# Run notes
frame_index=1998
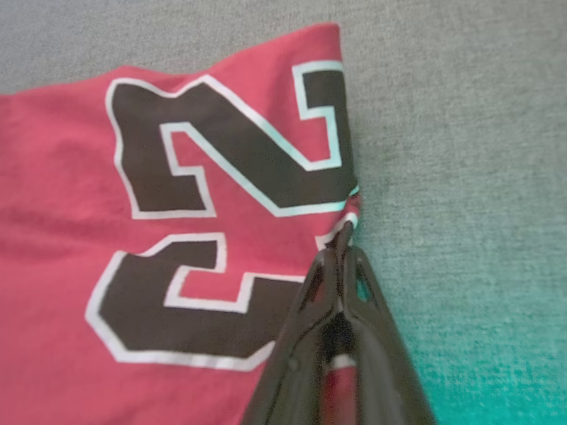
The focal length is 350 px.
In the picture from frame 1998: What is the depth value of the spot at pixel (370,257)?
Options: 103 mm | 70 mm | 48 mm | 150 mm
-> 103 mm
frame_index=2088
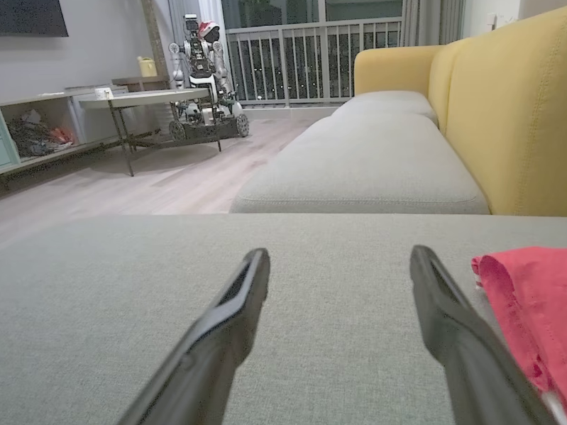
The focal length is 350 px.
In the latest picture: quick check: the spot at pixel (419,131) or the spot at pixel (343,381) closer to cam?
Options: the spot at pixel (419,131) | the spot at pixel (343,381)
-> the spot at pixel (343,381)
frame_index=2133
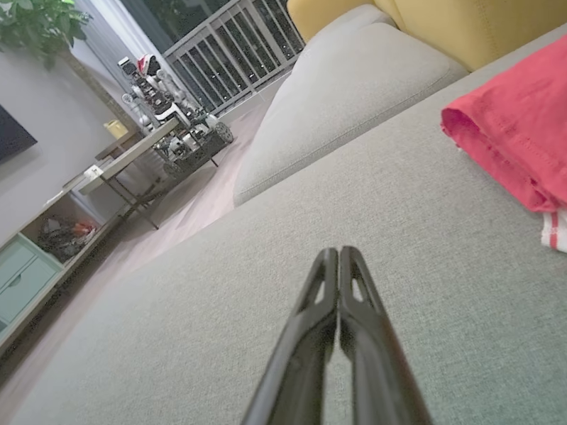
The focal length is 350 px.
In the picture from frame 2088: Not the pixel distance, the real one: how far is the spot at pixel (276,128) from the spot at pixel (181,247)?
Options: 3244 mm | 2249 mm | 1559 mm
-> 3244 mm
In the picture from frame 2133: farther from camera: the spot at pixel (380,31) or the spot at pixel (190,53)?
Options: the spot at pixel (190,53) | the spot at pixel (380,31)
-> the spot at pixel (190,53)
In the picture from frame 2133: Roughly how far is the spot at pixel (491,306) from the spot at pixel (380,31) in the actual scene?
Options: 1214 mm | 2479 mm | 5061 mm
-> 1214 mm
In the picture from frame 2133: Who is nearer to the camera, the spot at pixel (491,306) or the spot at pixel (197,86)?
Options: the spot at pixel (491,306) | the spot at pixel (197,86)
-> the spot at pixel (491,306)
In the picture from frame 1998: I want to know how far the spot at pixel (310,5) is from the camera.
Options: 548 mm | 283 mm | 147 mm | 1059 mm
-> 147 mm
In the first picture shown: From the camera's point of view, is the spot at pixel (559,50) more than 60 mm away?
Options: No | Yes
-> Yes
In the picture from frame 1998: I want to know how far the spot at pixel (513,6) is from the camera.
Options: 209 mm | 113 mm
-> 113 mm
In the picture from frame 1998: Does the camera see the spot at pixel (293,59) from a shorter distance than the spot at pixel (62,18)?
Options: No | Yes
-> Yes
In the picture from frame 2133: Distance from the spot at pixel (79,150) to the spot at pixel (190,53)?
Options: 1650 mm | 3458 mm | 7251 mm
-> 1650 mm
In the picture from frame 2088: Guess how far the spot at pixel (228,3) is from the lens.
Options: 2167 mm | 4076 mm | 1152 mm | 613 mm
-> 4076 mm
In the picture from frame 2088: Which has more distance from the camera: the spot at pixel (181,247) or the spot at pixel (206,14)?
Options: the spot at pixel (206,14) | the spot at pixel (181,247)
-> the spot at pixel (206,14)
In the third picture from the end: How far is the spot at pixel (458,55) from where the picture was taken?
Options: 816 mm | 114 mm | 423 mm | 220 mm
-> 114 mm
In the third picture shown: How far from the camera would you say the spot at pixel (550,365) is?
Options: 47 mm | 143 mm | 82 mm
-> 143 mm
